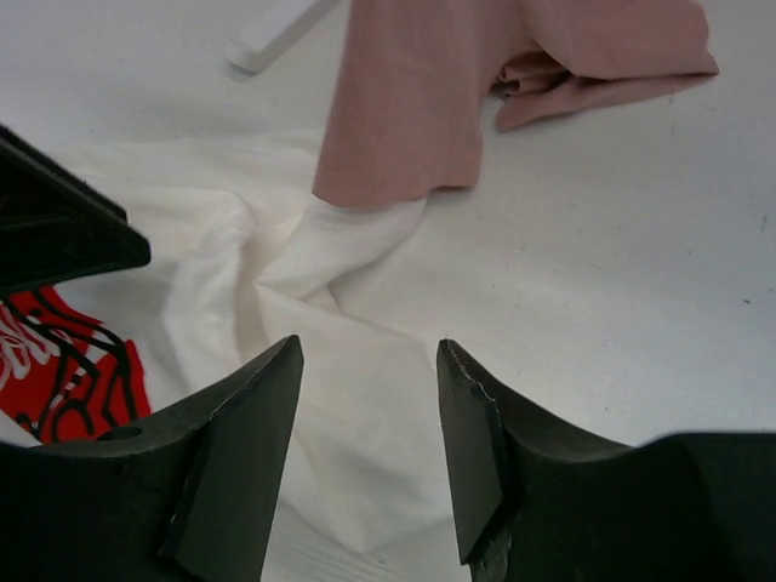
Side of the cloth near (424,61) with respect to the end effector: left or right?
Right.
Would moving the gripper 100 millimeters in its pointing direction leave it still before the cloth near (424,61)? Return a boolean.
True
